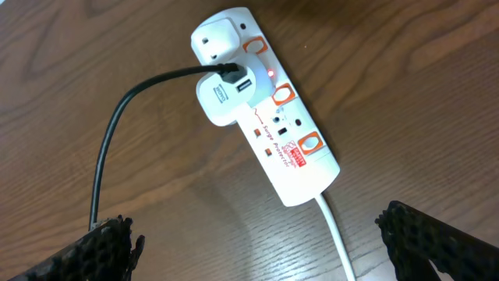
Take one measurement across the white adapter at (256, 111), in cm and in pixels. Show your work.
Actual size: about 20.4 cm
Endpoints: (204, 21), (307, 199)
Apparent size = sqrt((307 - 204)^2 + (199 - 21)^2) = 206 px
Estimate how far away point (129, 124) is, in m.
0.32
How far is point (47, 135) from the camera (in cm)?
35.3
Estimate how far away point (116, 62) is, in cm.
31.7
